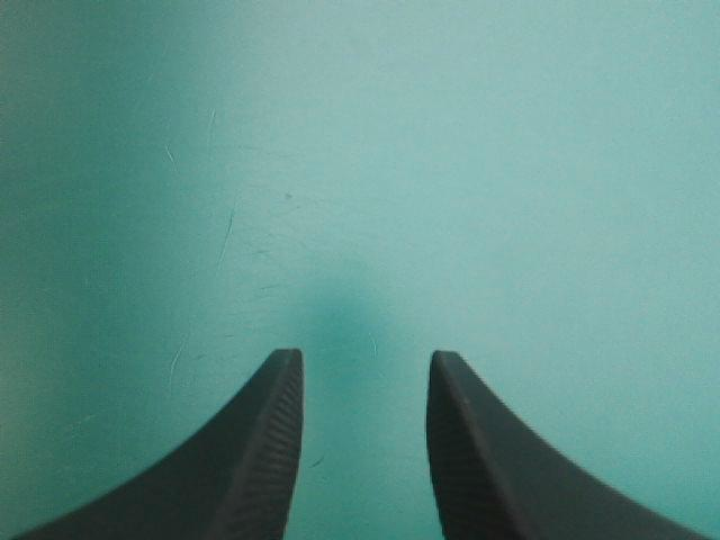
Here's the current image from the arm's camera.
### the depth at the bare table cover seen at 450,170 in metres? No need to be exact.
Around 0.34 m.

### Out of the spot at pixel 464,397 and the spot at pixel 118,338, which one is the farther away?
The spot at pixel 118,338 sits farther back.

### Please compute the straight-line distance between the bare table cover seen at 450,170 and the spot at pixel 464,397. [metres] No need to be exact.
Best guess: 0.26 m.

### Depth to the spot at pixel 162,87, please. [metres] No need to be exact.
0.34 m, roughly.

